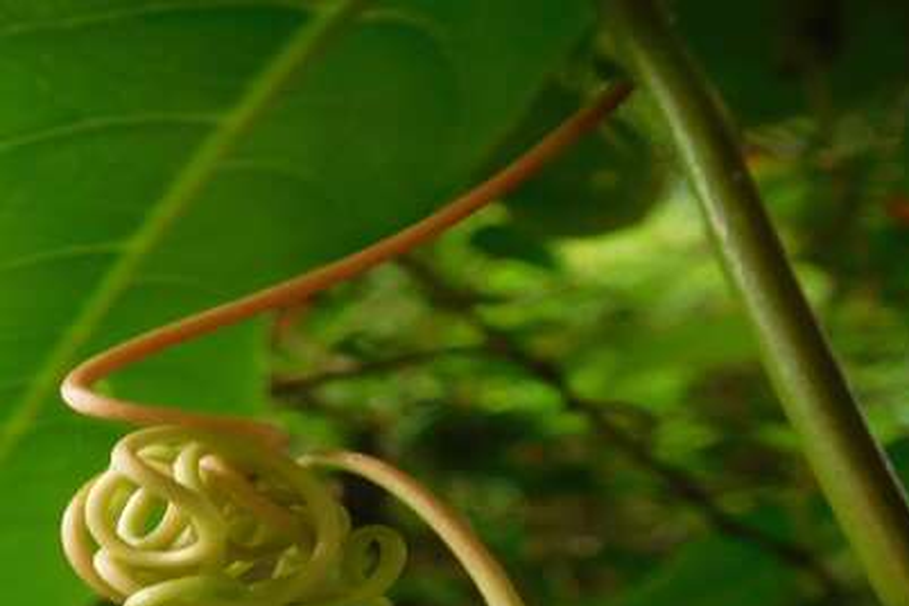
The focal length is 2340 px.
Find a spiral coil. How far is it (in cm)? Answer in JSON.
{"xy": [220, 541], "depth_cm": 15.6}
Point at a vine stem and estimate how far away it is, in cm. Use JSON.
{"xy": [306, 288], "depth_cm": 17.3}
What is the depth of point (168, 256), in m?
0.197
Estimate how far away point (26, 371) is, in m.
0.198
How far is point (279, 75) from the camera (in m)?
0.185
